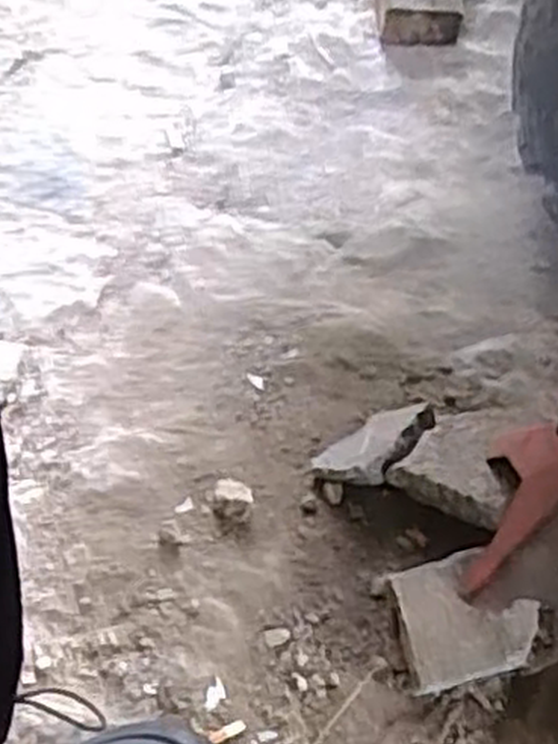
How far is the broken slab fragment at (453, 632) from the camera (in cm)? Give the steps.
Opposite edges: (400, 644), (537, 605)
Physical span ≈ 11.3 cm
Apparent span = √((537 − 400)² + (644 − 605)²) = 142 px
Focal length ≈ 1010 px
Distance from the camera = focal length × physical span / apparent span = 1010 × 11.3 / 142 = 80.4 cm
